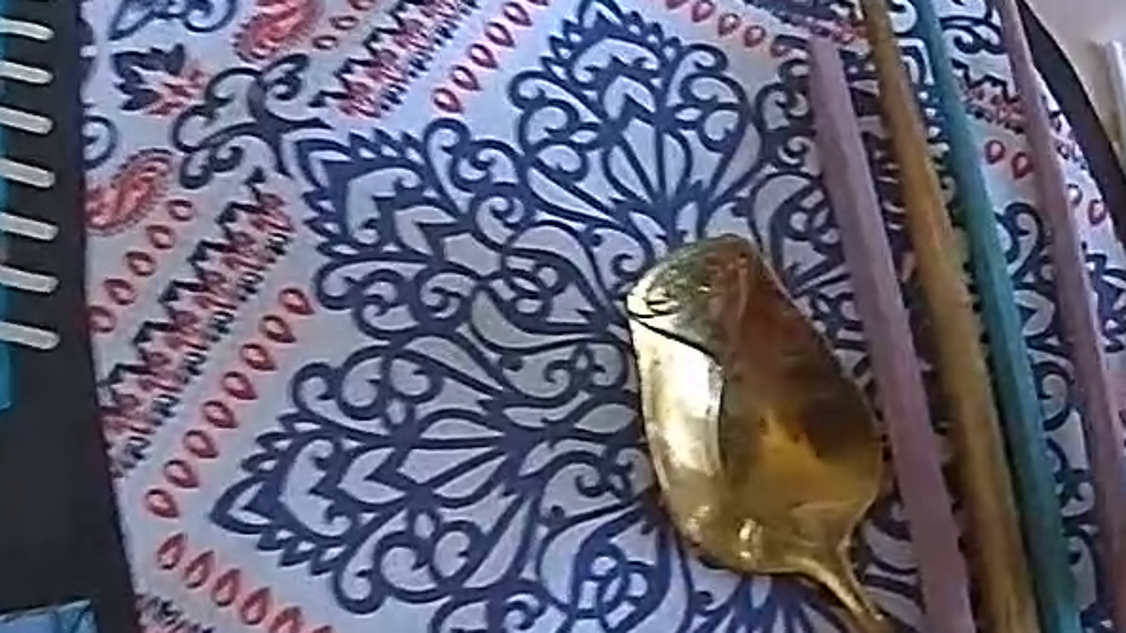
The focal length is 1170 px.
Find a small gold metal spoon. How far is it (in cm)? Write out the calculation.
Location: (762, 440)
Edge pixels: (660, 489), (878, 431)
Span in the image = √((878 − 660)² + (489 − 431)²) = 226 px
True span ≈ 3.3 cm
Distance = focal length × true span ÷ span in the image = 1170 × 3.3 ÷ 226 = 17.1 cm
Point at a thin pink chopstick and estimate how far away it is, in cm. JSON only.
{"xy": [889, 345], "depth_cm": 17.2}
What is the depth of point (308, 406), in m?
0.16
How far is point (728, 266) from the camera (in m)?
0.16
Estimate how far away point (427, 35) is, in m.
0.18
